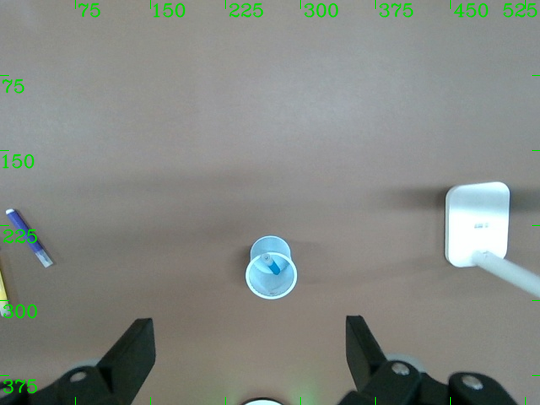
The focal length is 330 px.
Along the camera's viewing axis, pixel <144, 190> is 0.64 m out.
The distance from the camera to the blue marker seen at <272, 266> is 0.67 m.
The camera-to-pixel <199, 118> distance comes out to 0.61 m.
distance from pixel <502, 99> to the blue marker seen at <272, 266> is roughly 0.54 m
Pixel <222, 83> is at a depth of 0.60 m.
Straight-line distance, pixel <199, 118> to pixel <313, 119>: 0.22 m.
